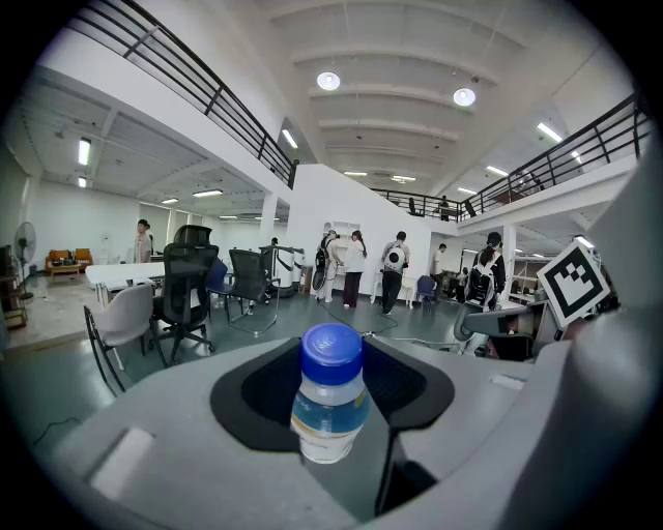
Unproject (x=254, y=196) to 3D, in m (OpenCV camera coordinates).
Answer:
(-2.318, -1.970, 4.292)

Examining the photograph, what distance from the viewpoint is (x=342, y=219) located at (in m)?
4.149

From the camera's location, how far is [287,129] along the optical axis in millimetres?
4773

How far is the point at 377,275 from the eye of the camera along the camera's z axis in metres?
3.707

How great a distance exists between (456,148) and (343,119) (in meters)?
4.753

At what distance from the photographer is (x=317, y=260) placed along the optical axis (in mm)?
3338

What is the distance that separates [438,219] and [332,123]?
5.596 metres

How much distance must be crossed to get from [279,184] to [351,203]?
1995 millimetres

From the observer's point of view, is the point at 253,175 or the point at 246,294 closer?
the point at 246,294

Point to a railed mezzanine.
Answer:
(196, 88)

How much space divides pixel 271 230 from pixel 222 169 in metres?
1.834

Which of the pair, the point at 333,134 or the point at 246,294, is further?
the point at 333,134

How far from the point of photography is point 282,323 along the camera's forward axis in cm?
210.2

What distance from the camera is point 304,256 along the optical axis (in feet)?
13.736

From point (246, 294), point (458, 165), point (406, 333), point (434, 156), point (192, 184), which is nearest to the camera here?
point (246, 294)

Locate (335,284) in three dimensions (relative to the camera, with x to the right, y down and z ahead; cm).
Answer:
(12.8, 66.0, 435.1)

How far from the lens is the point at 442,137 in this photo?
4.257m

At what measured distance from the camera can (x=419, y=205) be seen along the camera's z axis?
5.488 m
